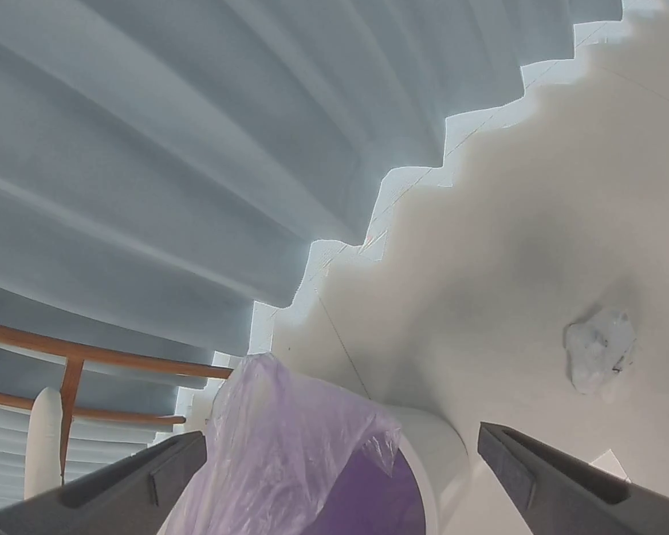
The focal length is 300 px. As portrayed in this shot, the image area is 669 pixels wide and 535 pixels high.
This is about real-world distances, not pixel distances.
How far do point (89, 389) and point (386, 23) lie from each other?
0.960 metres

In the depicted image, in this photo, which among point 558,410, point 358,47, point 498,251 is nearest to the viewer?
point 558,410

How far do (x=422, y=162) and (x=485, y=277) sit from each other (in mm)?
263

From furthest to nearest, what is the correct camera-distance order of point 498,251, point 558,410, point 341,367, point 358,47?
point 341,367 > point 498,251 > point 358,47 > point 558,410

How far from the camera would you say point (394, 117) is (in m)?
0.486

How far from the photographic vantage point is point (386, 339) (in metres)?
0.517

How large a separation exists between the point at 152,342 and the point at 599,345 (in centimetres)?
80.0

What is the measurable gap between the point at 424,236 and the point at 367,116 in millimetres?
241

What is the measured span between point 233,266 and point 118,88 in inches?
13.40

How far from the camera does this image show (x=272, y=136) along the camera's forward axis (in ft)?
1.342

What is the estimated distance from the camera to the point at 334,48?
378mm

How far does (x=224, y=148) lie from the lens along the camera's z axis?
15.59 inches

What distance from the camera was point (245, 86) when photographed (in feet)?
1.216

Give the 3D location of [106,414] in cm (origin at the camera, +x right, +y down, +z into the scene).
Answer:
(-59.5, 36.7, 59.7)

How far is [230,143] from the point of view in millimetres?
383

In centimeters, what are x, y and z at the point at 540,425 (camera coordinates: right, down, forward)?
(28.0, 20.9, 31.5)

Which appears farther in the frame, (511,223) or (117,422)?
(117,422)

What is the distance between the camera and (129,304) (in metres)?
0.478

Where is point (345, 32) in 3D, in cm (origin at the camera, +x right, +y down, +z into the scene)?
(1.3, -32.7, 35.6)

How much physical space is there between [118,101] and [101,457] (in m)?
1.071

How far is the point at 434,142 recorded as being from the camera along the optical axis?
52.3cm

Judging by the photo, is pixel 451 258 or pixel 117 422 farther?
pixel 117 422

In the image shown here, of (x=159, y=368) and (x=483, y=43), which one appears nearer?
(x=483, y=43)
